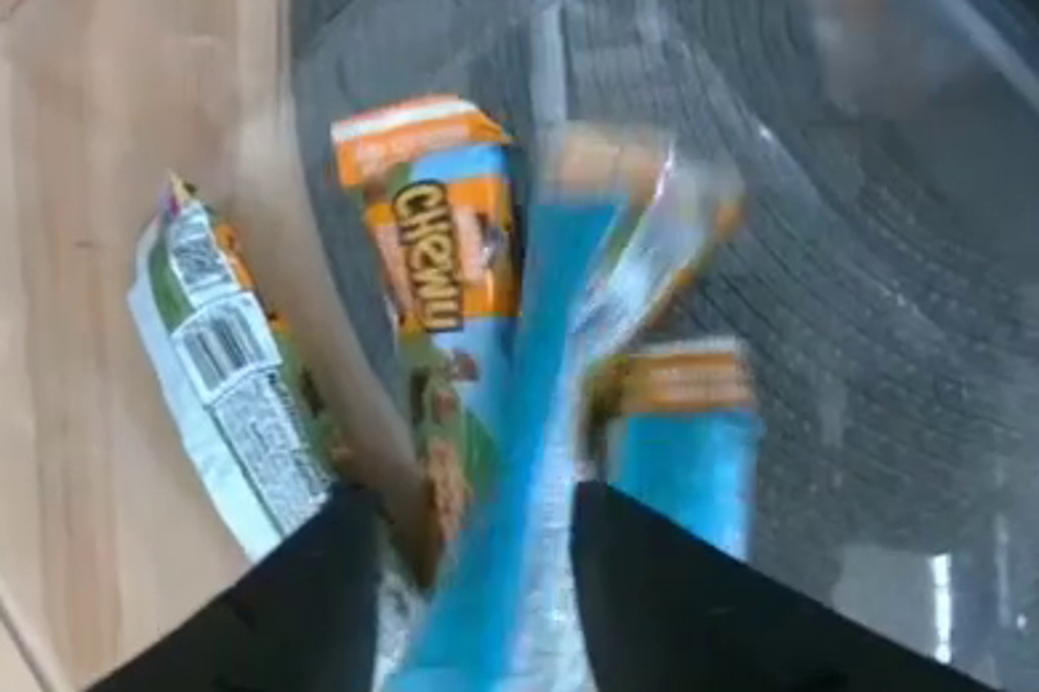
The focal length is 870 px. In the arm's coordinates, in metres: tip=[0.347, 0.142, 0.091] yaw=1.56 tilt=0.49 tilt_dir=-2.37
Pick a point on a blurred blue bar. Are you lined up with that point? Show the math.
Blurred blue bar: pixel (526, 440)
Where the gripper would land: (596, 463)
Gap right in the picture ≈ -0.012 m
Gap up in the picture ≈ 0.006 m
Picture right, in the arm's axes = (cos(yaw), sin(yaw)) = (cos(1.56), sin(1.56)) = (0.011, 1.000)
Picture up, in the arm's axes = (-sin(yaw), cos(yaw)) = (-1.000, 0.011)
Move = gap right · picture right + gap up · picture up = -0.012 · (0.011, 1.000) + 0.006 · (-1.000, 0.011) = (-0.006, -0.012) m
Target = tip + move = (0.347, 0.142) + (-0.006, -0.012) = (0.341, 0.130) m
Length of the move = √((-0.006)² + (-0.012)²) = 0.013 m
Lined up (within 0.02 m)? 0.013 < 0.02, so yes
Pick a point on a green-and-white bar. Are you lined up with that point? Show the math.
Green-and-white bar: pixel (230, 373)
Where the gripper would land: (596, 463)
Gap right in the picture ≈ -0.079 m
Gap up in the picture ≈ 0.018 m
Picture right, in the arm's axes = (cos(yaw), sin(yaw)) = (cos(1.56), sin(1.56)) = (0.011, 1.000)
Picture up, in the arm's axes = (-sin(yaw), cos(yaw)) = (-1.000, 0.011)
Move = gap right · picture right + gap up · picture up = -0.079 · (0.011, 1.000) + 0.018 · (-1.000, 0.011) = (-0.019, -0.079) m
Target = tip + move = (0.347, 0.142) + (-0.019, -0.079) = (0.328, 0.063) m
Length of the move = √((-0.019)² + (-0.079)²) = 0.081 m
Lined up (within 0.02 m)? 0.081 ≥ 0.02, so no
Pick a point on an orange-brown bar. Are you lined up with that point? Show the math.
Orange-brown bar: pixel (424, 243)
Where the gripper would land: (596, 463)
Gap right in the picture ≈ -0.037 m
Gap up in the picture ≈ 0.047 m
Picture right, in the arm's axes = (cos(yaw), sin(yaw)) = (cos(1.56), sin(1.56)) = (0.011, 1.000)
Picture up, in the arm's axes = (-sin(yaw), cos(yaw)) = (-1.000, 0.011)
Move = gap right · picture right + gap up · picture up = -0.037 · (0.011, 1.000) + 0.047 · (-1.000, 0.011) = (-0.047, -0.036) m
Target = tip + move = (0.347, 0.142) + (-0.047, -0.036) = (0.300, 0.106) m
Length of the move = √((-0.047)² + (-0.036)²) = 0.059 m
Lined up (within 0.02 m)? 0.059 ≥ 0.02, so no
